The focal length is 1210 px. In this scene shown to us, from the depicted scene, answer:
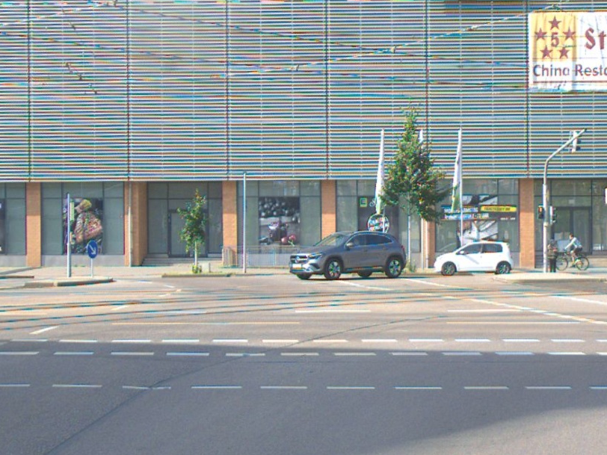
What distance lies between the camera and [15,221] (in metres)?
66.9

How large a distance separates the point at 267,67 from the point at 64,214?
13460 mm

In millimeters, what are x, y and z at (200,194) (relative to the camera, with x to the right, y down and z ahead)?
(-4733, -1461, 56251)

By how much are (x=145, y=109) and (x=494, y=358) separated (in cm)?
5300

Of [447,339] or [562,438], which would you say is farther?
[447,339]

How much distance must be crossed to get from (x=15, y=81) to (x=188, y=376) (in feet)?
185

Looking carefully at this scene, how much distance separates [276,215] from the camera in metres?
65.8

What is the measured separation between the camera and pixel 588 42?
63.7 metres

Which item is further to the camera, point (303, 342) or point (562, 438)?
point (303, 342)

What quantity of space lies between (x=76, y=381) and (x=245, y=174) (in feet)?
174

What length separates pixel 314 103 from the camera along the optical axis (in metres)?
65.0

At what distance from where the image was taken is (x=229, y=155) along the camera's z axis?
65429mm

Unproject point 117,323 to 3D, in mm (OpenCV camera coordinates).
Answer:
(-2960, 1477, 19531)

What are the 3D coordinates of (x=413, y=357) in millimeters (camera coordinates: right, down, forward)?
(1352, 1524, 14802)

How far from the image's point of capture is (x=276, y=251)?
65730 mm

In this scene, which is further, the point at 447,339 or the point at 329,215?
the point at 329,215

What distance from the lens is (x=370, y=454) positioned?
850 cm

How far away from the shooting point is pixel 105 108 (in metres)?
66.0

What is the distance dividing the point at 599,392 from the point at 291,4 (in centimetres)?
5499

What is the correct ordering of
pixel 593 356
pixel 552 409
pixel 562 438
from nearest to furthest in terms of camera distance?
pixel 562 438 < pixel 552 409 < pixel 593 356

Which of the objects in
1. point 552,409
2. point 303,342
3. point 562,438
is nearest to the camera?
point 562,438

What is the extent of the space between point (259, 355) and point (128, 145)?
52.3m

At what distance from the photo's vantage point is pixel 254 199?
65.9m
